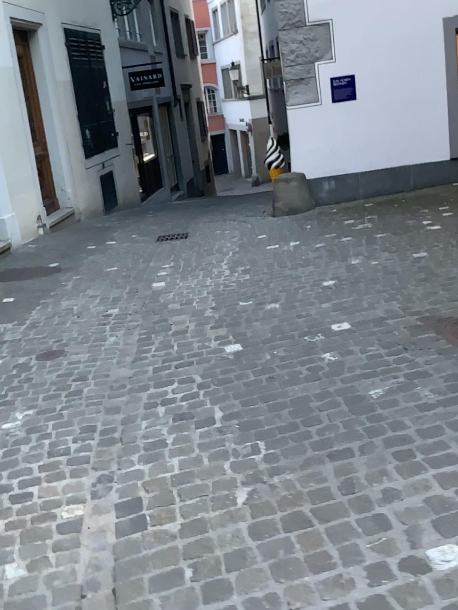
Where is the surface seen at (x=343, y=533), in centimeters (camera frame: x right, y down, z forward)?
(33, 67, 224)

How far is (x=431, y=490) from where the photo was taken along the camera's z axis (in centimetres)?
237

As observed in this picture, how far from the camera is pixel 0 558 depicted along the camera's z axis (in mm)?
2404

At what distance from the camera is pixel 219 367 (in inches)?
149

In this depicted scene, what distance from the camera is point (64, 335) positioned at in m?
4.73

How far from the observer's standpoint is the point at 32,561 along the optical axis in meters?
2.37

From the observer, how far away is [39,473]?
2930mm

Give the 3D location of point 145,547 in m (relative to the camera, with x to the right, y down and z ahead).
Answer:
(-0.26, 0.74, 2.36)

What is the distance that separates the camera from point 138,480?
9.13 ft

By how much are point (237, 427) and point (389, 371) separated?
0.75 meters

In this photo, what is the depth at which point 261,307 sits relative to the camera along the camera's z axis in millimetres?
4683

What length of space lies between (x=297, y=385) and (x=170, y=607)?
146 centimetres

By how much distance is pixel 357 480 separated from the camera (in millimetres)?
2513

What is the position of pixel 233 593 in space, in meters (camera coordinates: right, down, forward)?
(0.01, 0.77, 2.07)
